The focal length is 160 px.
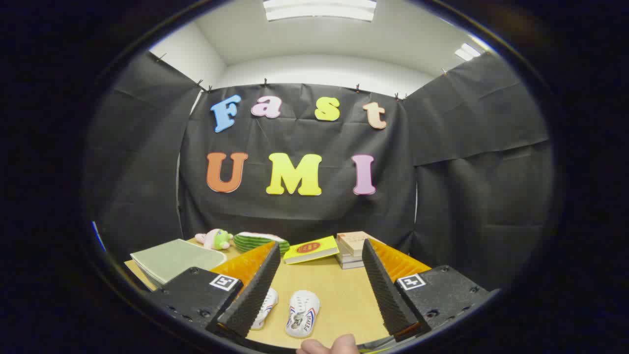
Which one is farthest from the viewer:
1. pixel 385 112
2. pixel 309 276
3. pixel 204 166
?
pixel 385 112

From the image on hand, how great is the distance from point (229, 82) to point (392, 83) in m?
1.577

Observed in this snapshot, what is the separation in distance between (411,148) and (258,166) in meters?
1.137

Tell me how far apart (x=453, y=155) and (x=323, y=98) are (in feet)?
3.322

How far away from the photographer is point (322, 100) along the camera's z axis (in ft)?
3.456

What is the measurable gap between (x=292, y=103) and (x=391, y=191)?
1030 millimetres

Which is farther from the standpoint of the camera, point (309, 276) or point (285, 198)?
point (285, 198)

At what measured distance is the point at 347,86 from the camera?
1099 mm

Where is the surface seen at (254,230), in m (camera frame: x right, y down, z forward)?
(-0.426, 0.389, 0.930)

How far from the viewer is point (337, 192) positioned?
39.51 inches

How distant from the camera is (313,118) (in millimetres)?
1040

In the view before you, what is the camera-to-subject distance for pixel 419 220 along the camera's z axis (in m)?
0.952

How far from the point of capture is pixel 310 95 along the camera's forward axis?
105.4 centimetres

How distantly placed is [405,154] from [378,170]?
0.933 ft

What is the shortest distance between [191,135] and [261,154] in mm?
676

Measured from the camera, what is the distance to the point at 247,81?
104.8cm

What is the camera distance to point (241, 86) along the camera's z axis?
1009 millimetres

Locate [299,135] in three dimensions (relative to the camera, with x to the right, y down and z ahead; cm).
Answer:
(-13.1, -33.2, 102.1)

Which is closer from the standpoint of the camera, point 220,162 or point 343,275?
point 343,275

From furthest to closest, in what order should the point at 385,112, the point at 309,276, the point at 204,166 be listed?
the point at 385,112, the point at 204,166, the point at 309,276

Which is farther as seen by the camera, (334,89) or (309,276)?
(334,89)

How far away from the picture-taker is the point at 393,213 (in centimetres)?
101.0

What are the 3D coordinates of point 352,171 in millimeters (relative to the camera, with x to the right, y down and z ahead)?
(219, -52, 1022)
